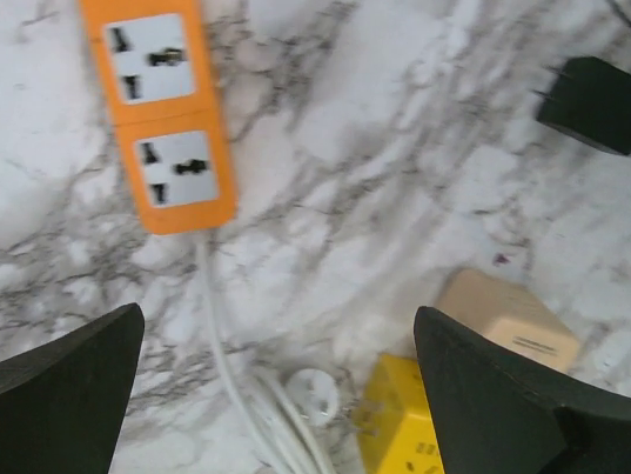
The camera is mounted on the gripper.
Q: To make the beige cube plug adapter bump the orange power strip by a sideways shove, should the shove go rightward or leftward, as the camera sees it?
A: leftward
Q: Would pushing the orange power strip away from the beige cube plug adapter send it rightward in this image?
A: no
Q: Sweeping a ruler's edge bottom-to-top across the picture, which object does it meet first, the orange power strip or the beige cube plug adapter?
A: the beige cube plug adapter
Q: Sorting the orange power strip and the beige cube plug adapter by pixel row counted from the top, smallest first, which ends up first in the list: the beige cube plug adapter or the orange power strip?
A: the orange power strip
